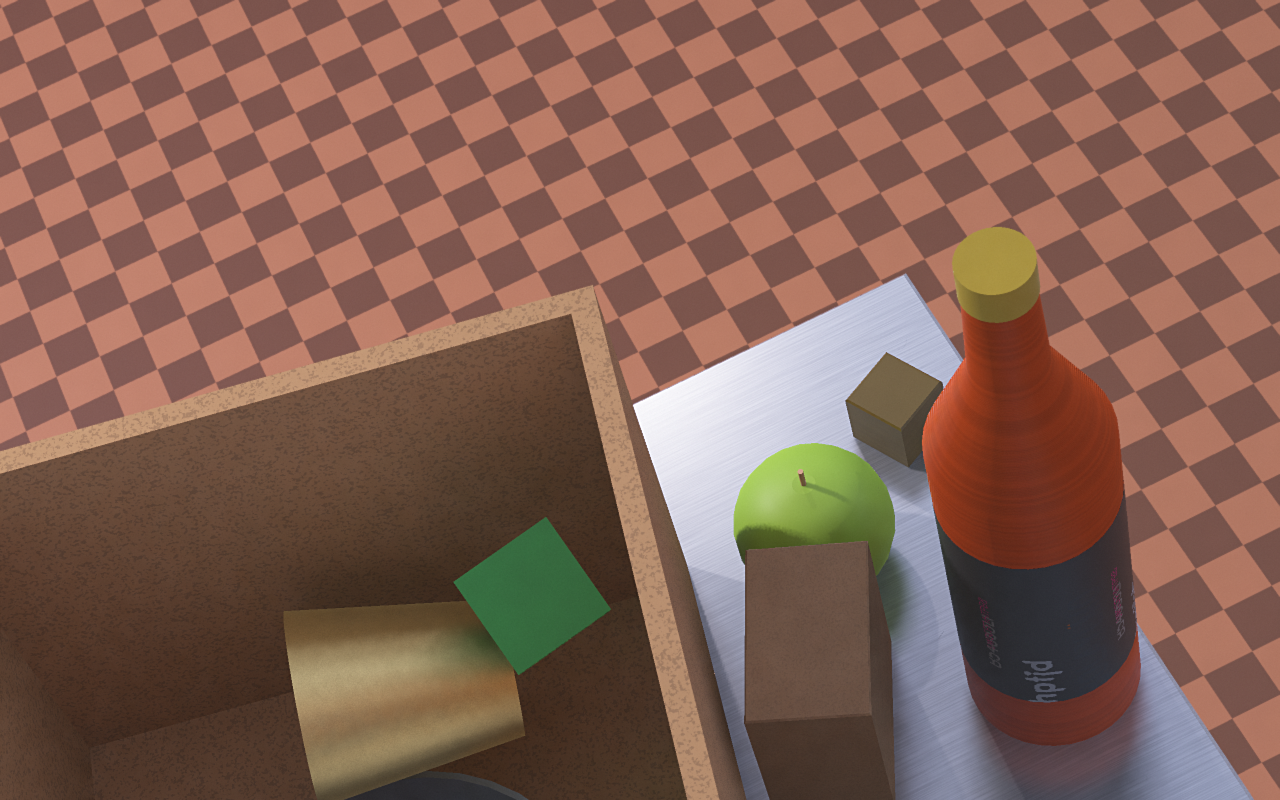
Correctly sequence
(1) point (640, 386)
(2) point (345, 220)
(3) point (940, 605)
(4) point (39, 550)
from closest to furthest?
1. (4) point (39, 550)
2. (3) point (940, 605)
3. (1) point (640, 386)
4. (2) point (345, 220)

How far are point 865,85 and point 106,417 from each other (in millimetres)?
727

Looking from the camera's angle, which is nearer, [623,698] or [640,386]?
[623,698]

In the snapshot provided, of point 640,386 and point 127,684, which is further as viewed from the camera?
point 640,386

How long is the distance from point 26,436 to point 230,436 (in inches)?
54.85

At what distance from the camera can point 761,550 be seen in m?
1.228

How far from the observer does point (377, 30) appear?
2.707 meters

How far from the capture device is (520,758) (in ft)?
4.235

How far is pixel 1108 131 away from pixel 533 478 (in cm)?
134.8

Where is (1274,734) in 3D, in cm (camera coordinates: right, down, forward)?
(46.9, 24.7, 213.6)

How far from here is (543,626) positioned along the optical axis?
3.814 feet

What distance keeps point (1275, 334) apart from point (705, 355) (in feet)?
1.535

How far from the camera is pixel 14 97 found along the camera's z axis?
2747mm

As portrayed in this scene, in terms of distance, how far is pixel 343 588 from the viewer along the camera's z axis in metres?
1.274

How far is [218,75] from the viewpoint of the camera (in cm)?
271.3

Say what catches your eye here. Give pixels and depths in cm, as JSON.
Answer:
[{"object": "block", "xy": [532, 596], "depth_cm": 116.4}, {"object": "cube", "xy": [893, 408], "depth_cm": 132.3}]

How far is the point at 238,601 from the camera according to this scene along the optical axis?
1265mm

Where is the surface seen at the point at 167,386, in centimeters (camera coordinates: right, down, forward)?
(-41.2, -1.2, 251.5)
